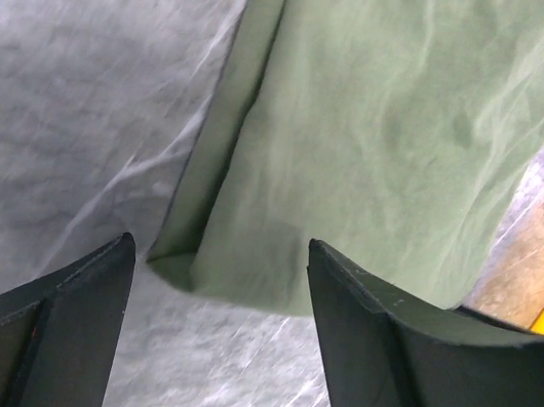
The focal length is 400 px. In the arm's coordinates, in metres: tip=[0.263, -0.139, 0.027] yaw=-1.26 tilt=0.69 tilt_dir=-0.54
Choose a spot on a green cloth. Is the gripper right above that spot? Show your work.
Green cloth: pixel (387, 103)
Spot straight below the gripper: (218, 246)
Offset right in the picture ≈ 0.080 m
Offset up in the picture ≈ 0.045 m
Picture right, in the arm's axes = (cos(yaw), sin(yaw)) = (cos(-1.26), sin(-1.26)) = (0.306, -0.952)
Picture up, in the arm's axes = (-sin(yaw), cos(yaw)) = (0.952, 0.306)
Move = offset right · picture right + offset up · picture up = 0.080 · (0.306, -0.952) + 0.045 · (0.952, 0.306) = (0.067, -0.062) m
Target = tip + move = (0.263, -0.139) + (0.067, -0.062) = (0.330, -0.201) m
Length of the move = √(0.067² + (-0.062)²) = 0.091 m
Lined up (within 0.02 m)? 0.091 ≥ 0.02, so no
